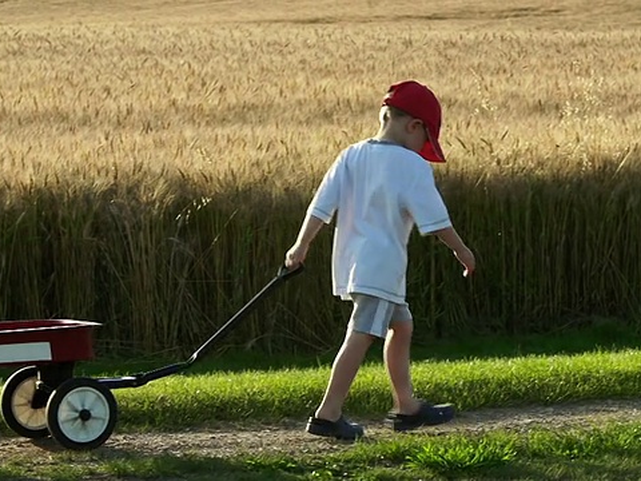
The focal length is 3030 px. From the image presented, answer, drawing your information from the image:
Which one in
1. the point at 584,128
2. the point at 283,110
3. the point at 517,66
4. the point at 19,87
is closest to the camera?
the point at 584,128

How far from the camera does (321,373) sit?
684 inches

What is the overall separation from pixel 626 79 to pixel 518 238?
24.5 meters

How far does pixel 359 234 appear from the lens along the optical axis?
520 inches

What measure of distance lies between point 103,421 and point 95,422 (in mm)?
56

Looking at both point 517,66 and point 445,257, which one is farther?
point 517,66

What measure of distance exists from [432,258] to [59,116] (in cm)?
1464

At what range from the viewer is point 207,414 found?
1488 cm

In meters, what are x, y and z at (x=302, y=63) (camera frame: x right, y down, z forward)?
(-0.34, -3.31, 56.66)

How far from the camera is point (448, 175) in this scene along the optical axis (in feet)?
73.6

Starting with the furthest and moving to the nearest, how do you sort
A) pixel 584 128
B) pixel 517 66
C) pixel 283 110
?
pixel 517 66
pixel 283 110
pixel 584 128

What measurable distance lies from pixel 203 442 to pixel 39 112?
23606 mm

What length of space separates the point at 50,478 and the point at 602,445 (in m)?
2.47

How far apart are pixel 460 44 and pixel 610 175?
151 ft

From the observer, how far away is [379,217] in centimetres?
1314

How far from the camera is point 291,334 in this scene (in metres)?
21.6

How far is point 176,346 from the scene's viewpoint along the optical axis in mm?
21299

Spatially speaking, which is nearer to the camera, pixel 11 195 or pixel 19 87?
pixel 11 195

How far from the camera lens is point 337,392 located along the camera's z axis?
13.4 meters

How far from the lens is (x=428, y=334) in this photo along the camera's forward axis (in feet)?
73.1

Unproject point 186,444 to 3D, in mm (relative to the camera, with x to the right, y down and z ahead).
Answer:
(-607, 922, 13728)

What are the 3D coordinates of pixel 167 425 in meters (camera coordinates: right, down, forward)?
(-0.74, 0.89, 14.59)
